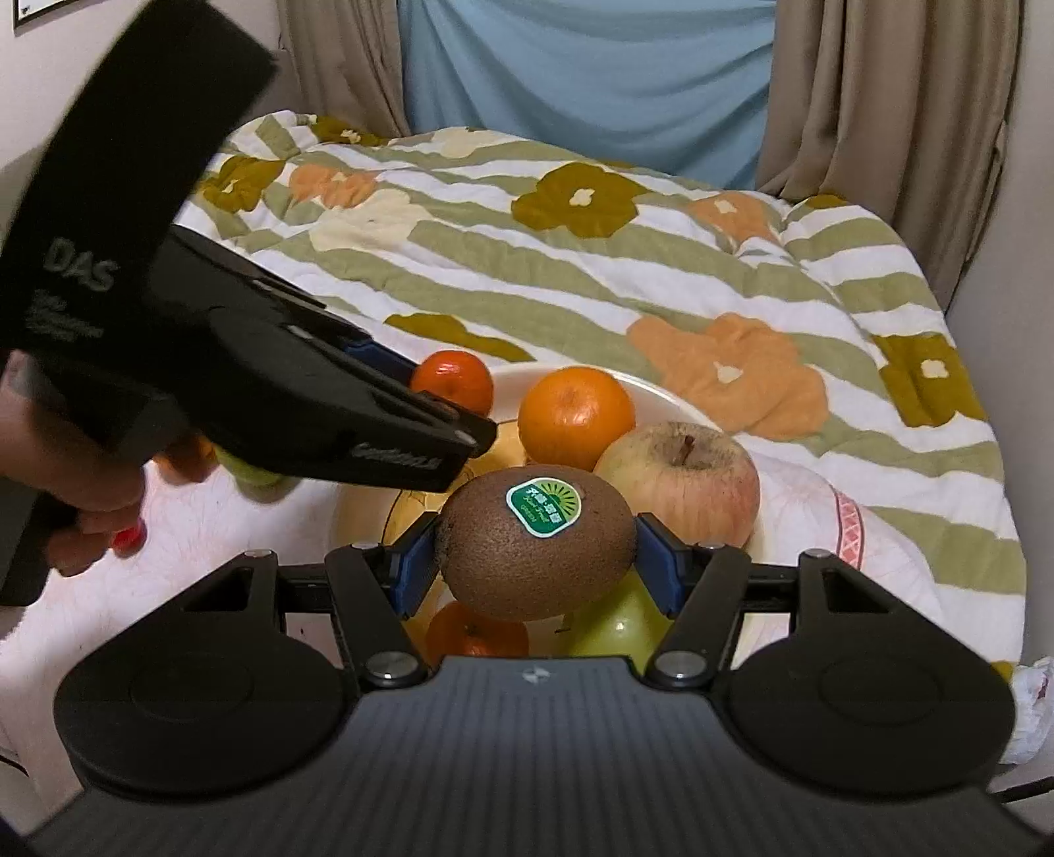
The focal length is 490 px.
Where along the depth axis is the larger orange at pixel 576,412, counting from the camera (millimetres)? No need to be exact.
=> It's 233 millimetres away.
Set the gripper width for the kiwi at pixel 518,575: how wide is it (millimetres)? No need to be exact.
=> That'd be about 55 millimetres.
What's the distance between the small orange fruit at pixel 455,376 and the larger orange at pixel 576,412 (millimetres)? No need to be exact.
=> 62 millimetres
